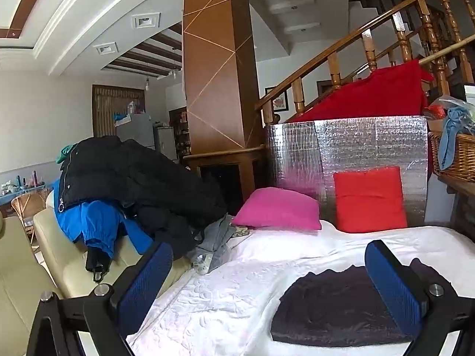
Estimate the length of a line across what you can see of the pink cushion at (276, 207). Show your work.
Physical span ≈ 35.5 cm
Edge pixels: (243, 205), (318, 210)
Apparent span = √((318 − 243)² + (210 − 205)²) = 75 px
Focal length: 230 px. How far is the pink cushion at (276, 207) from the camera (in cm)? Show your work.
Distance = focal length × physical span / apparent span = 230 × 35.5 / 75 = 108.9 cm
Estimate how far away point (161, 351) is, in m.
0.424
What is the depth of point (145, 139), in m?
3.947
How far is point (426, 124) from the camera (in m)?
1.014
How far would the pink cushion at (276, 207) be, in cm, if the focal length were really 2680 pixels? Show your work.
Distance = focal length × physical span / apparent span = 2680 × 35.5 / 75 = 1268.5 cm
